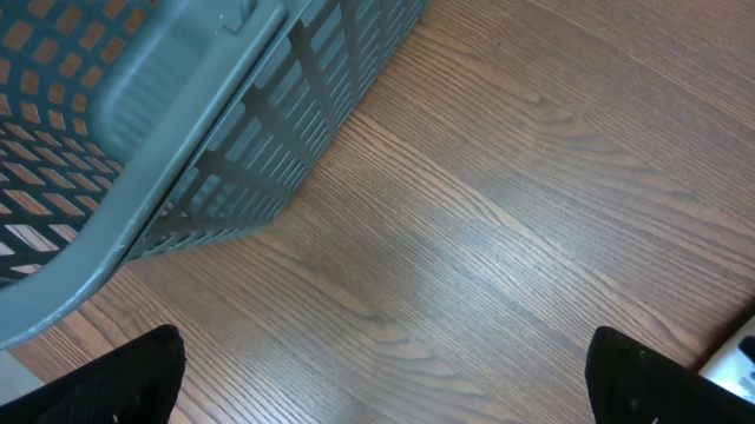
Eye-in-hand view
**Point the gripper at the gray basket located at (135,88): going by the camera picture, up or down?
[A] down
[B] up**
B

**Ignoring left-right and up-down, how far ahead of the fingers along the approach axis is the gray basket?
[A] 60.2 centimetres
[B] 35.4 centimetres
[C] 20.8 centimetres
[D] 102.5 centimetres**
B

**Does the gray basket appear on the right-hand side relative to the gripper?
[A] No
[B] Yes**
A

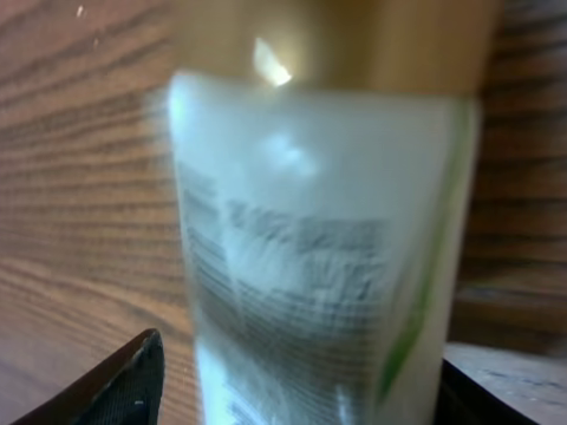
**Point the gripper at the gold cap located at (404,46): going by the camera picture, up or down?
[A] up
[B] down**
A

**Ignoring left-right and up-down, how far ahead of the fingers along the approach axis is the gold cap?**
0.9 centimetres

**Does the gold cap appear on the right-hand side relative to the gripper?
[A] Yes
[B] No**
A

